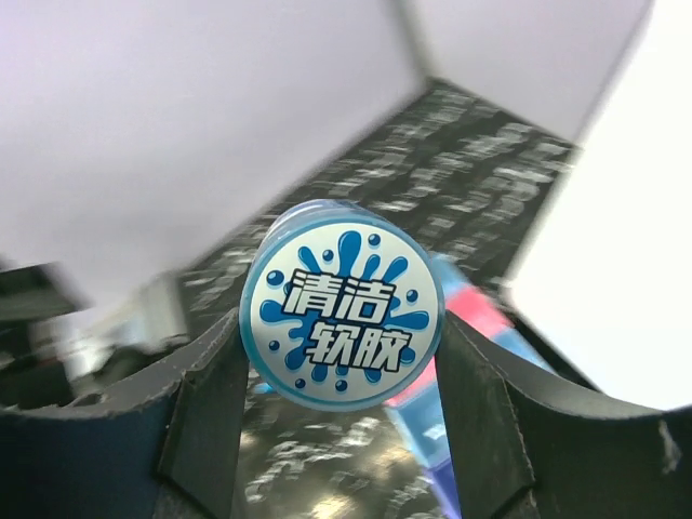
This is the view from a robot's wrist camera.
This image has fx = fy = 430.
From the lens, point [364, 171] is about 83 centimetres away.
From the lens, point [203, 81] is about 76 centimetres away.
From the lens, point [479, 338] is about 11 centimetres away.
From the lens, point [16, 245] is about 78 centimetres away.
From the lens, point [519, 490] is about 7 centimetres away.
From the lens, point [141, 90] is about 72 centimetres away.
